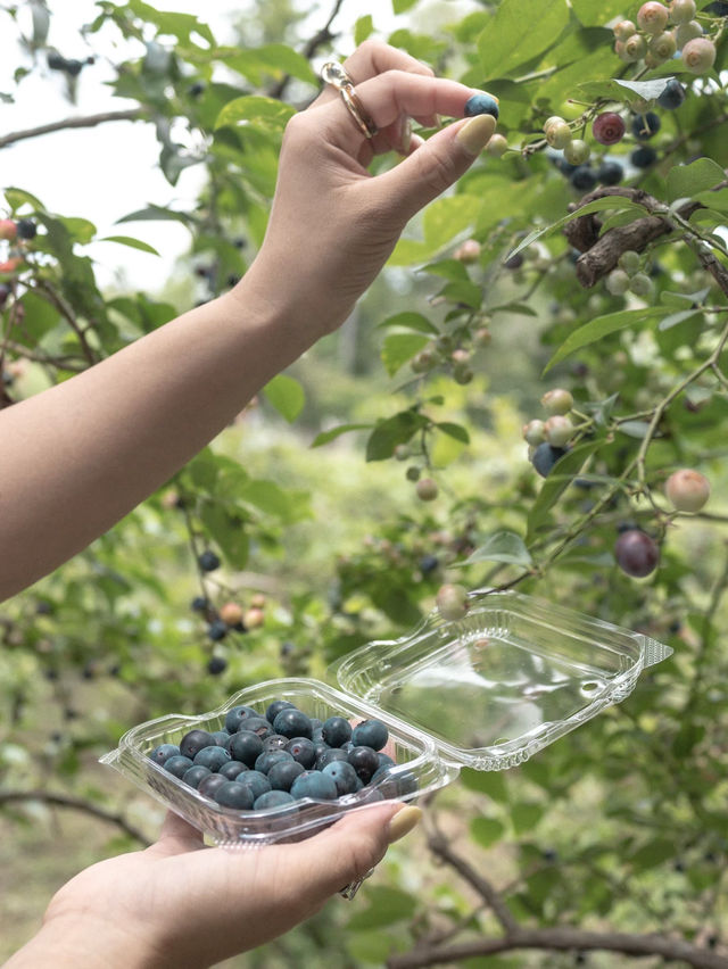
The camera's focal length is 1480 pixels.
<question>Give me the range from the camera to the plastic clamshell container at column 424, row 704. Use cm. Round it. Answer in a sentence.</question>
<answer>The estimated depth of the plastic clamshell container at column 424, row 704 from the camera is 64 cm.</answer>
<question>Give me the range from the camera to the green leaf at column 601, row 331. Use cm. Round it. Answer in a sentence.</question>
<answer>The estimated depth of the green leaf at column 601, row 331 from the camera is 57 cm.</answer>
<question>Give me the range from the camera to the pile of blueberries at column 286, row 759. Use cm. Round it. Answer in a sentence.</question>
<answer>The estimated depth of the pile of blueberries at column 286, row 759 from the camera is 56 cm.</answer>
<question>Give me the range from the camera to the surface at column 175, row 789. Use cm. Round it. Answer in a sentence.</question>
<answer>The estimated depth of the surface at column 175, row 789 from the camera is 55 cm.</answer>
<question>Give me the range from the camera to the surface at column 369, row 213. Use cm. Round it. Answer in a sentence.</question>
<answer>The estimated depth of the surface at column 369, row 213 from the camera is 55 cm.</answer>
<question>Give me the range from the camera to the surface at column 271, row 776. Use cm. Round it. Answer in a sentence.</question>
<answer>The estimated depth of the surface at column 271, row 776 from the camera is 55 cm.</answer>
